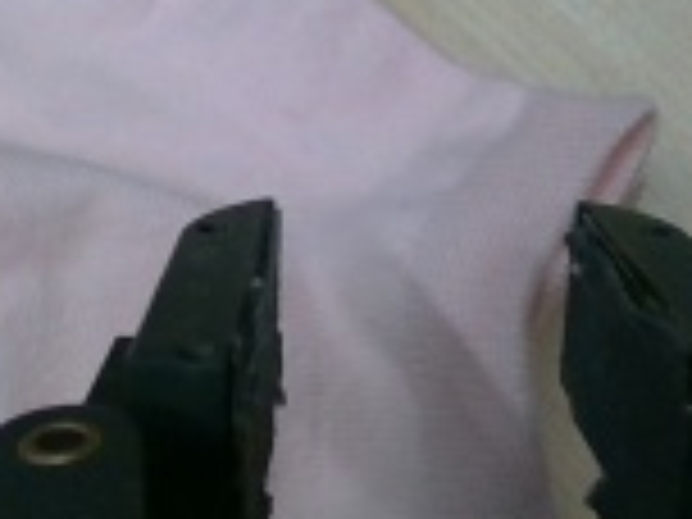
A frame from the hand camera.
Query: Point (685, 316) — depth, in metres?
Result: 0.078 metres
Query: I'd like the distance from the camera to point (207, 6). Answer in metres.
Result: 0.164 metres
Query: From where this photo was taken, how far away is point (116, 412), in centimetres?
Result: 7.3 centimetres
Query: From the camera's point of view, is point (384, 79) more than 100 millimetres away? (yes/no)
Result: yes
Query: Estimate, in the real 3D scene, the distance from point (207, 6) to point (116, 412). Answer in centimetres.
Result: 10.6 centimetres
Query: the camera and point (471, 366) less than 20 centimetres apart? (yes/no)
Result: yes
